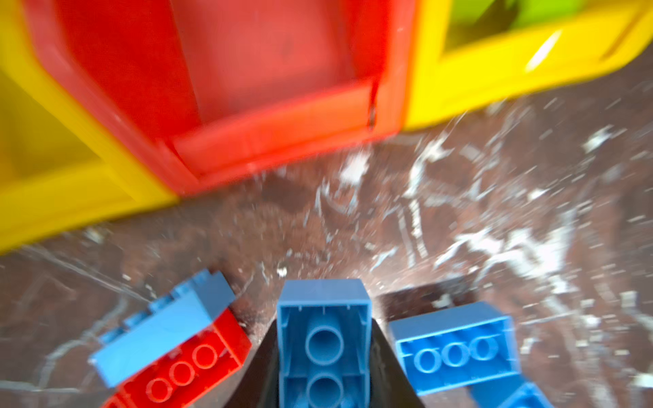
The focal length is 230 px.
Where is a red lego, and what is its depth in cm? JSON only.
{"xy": [171, 384], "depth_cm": 13.0}
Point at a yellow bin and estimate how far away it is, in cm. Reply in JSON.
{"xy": [73, 180], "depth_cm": 10.4}
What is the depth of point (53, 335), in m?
0.151
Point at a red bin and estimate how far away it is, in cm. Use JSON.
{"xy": [228, 88], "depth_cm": 14.2}
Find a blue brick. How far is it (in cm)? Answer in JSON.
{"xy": [454, 346], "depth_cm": 13.2}
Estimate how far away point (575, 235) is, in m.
0.149
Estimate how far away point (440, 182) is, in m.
0.148
